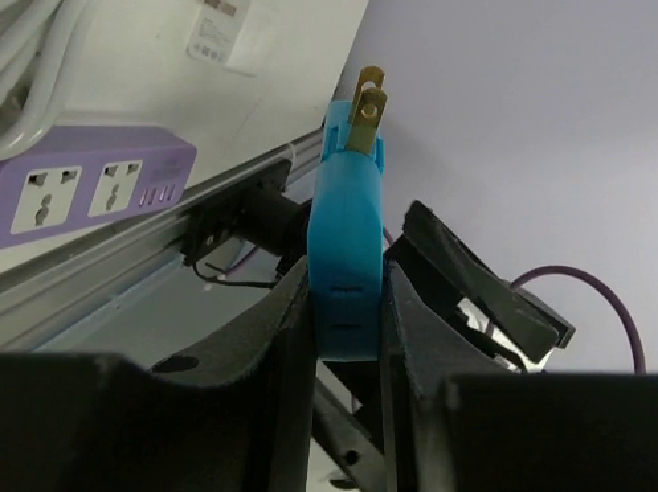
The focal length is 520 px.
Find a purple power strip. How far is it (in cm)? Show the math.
Location: (90, 175)
Edges: (58, 128), (82, 227)
Size in the image = √((82 − 58)² + (227 − 128)²) = 102 px
Physical size ≈ 5.4 cm
Distance = focal length × physical size / size in the image = 520 × 5.4 / 102 = 27.5 cm
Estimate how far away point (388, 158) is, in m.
0.81
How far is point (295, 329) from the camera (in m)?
0.10
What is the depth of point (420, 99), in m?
0.76
